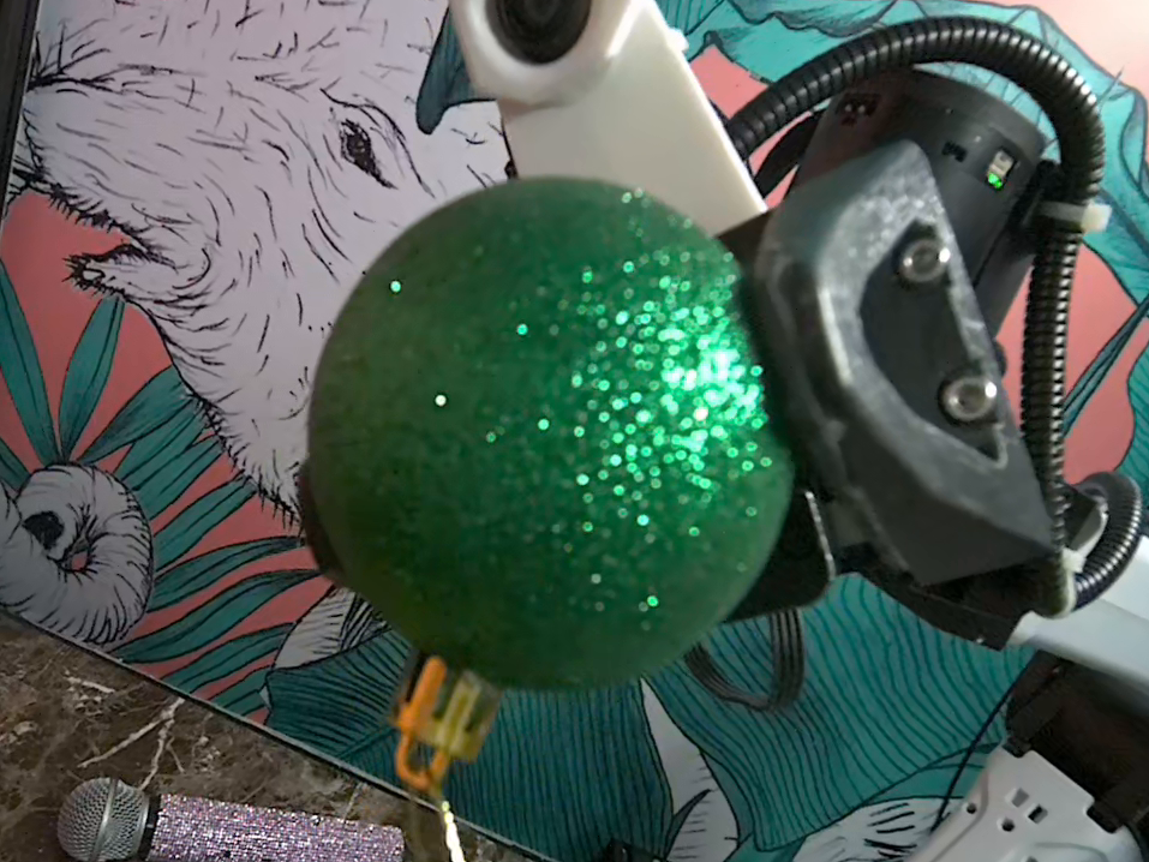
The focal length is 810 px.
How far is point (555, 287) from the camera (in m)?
0.077
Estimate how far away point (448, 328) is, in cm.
7.8
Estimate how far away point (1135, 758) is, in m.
0.375
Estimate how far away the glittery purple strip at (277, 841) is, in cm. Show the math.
True size: about 17.9 cm
Edge pixels: (155, 826), (401, 858)
Size in pixels = sqrt((401 - 155)^2 + (858 - 826)^2) = 248 px
Depth = focal length * true size / size in pixels = 810 * 17.9 / 248 = 58.5 cm
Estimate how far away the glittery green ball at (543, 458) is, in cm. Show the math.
True size: about 5.0 cm
Edge pixels: (473, 195), (604, 683)
Size in pixels = sqrt((604 - 473)^2 + (683 - 195)^2) = 505 px
Depth = focal length * true size / size in pixels = 810 * 5.0 / 505 = 8.0 cm
